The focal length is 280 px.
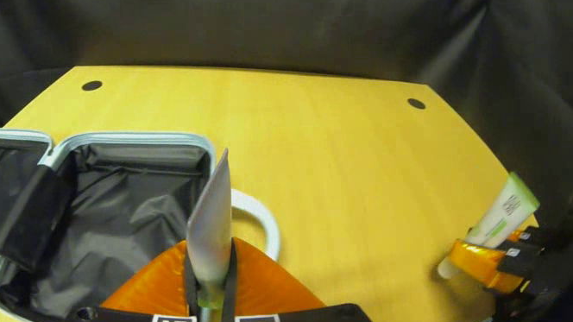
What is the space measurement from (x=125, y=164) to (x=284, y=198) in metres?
0.232

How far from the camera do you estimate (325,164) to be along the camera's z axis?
17.74 inches

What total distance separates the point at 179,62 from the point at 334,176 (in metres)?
0.513

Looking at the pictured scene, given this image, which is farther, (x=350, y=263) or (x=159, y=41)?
(x=159, y=41)

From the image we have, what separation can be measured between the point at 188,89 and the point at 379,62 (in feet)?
1.771

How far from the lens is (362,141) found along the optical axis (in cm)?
51.4

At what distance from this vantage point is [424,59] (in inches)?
29.40

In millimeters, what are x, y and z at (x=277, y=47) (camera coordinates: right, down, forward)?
(-12, -325, 653)

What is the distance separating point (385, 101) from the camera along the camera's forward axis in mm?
661

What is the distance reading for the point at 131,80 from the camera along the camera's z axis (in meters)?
0.572

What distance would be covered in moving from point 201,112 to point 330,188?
295mm

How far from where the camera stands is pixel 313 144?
486 millimetres

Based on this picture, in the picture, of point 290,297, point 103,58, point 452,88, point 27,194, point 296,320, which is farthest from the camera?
point 452,88

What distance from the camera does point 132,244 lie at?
0.276 meters

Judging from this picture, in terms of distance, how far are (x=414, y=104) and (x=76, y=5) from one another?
936 millimetres

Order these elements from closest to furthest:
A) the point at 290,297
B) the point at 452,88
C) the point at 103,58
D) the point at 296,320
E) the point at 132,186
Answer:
the point at 296,320 → the point at 290,297 → the point at 132,186 → the point at 103,58 → the point at 452,88

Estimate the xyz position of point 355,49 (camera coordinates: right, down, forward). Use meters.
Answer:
(0.203, -0.330, 0.684)

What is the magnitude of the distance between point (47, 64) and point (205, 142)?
679mm

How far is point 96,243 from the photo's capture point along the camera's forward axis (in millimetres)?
261

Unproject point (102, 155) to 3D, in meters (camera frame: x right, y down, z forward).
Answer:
(-0.256, -0.001, 0.326)

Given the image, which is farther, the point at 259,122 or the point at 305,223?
the point at 259,122

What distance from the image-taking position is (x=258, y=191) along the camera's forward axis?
38.6cm
